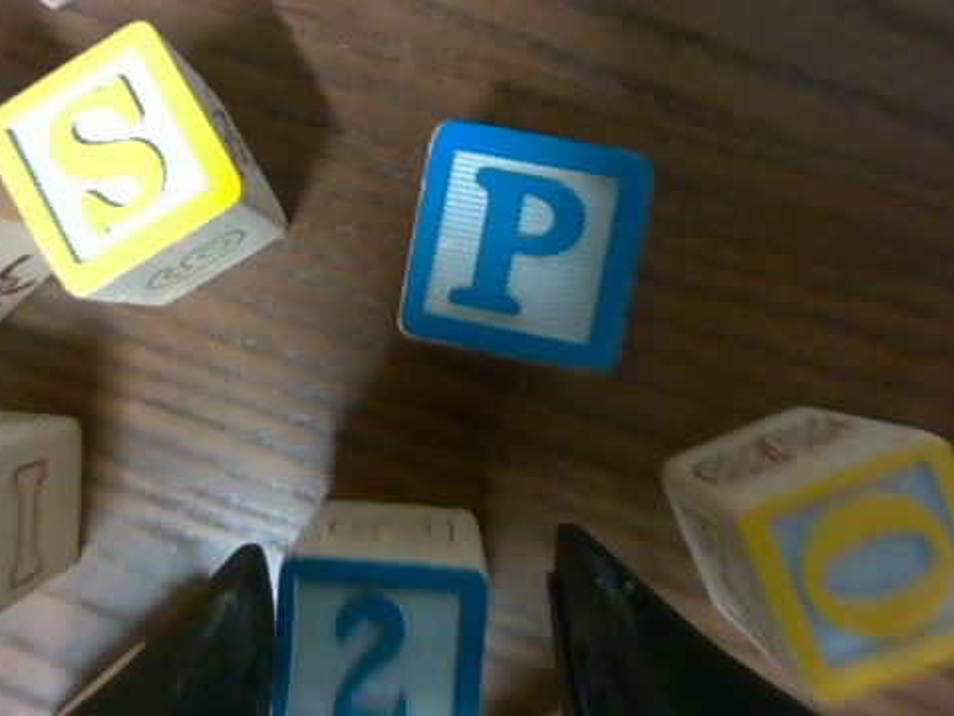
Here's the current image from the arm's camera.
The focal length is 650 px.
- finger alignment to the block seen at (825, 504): right: 5.8 centimeters, then up: 1.7 centimeters
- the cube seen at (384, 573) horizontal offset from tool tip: left: 0.1 centimeters
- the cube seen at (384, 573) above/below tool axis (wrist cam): up: 0.7 centimeters
